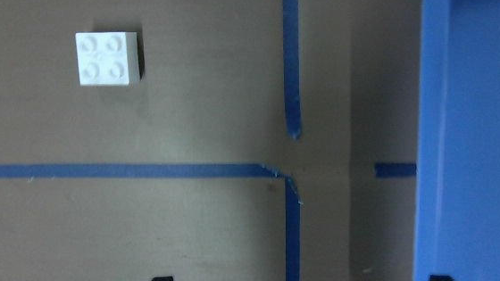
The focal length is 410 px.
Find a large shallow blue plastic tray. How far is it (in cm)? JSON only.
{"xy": [486, 218], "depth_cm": 28.2}
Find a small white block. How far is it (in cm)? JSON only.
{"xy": [106, 55], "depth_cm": 25.6}
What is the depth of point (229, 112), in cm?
27.9
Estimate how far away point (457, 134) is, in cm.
27.1
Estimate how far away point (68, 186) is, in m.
0.295
